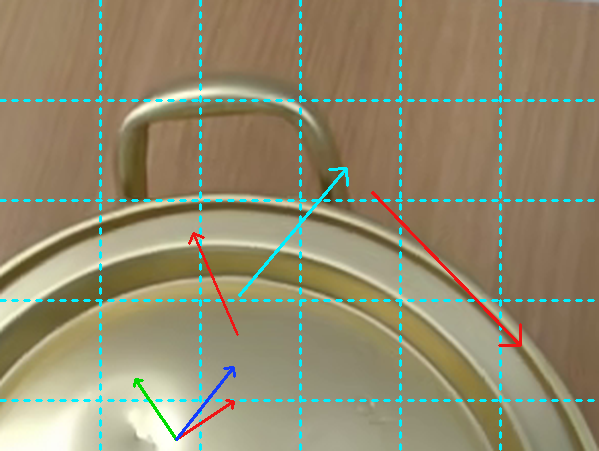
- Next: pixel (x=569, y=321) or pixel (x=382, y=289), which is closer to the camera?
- pixel (x=382, y=289)
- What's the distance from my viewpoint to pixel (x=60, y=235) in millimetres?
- 181 mm
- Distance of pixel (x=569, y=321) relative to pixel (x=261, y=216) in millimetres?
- 111 mm
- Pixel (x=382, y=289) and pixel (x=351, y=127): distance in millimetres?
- 106 mm
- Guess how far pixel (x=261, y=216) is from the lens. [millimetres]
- 187 mm
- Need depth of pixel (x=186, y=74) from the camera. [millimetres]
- 286 mm
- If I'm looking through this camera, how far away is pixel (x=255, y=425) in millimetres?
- 171 mm
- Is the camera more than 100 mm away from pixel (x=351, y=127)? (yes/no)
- yes
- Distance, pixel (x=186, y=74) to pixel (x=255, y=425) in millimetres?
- 153 mm
